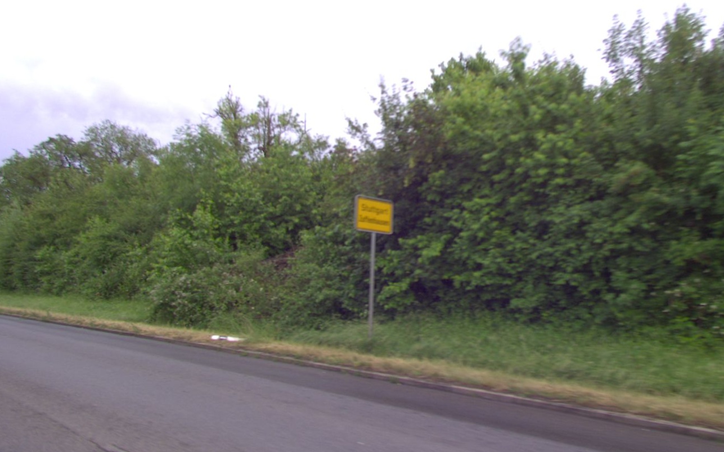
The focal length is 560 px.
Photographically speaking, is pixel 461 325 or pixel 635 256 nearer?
pixel 635 256

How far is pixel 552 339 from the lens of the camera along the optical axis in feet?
31.8

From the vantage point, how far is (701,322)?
30.0ft

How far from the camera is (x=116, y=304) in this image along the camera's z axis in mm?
22242

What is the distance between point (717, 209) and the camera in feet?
30.5

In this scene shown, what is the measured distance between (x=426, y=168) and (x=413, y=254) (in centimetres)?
193

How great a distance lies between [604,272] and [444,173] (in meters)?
3.99

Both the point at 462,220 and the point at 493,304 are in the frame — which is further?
the point at 462,220

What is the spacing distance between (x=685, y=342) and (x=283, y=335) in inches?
344

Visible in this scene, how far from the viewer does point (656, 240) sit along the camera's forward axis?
978 cm

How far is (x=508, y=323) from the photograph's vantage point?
1095cm

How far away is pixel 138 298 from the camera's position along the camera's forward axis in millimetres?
22446

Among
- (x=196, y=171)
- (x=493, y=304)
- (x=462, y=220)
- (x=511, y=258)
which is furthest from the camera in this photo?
(x=196, y=171)

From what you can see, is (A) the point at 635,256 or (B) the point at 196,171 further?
(B) the point at 196,171

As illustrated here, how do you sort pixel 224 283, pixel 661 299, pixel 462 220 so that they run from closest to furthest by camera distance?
1. pixel 661 299
2. pixel 462 220
3. pixel 224 283

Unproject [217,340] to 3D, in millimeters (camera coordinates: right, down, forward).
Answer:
(-3100, 2420, 12331)

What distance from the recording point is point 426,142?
42.1 feet

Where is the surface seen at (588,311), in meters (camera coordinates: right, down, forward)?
(4.43, 1.62, 10.58)

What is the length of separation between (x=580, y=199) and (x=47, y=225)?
1298 inches

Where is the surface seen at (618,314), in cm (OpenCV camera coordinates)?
(490, 164, 1027)

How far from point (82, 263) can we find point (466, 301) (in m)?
23.9

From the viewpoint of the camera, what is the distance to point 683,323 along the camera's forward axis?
9.65 metres

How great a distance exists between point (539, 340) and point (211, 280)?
1025 cm
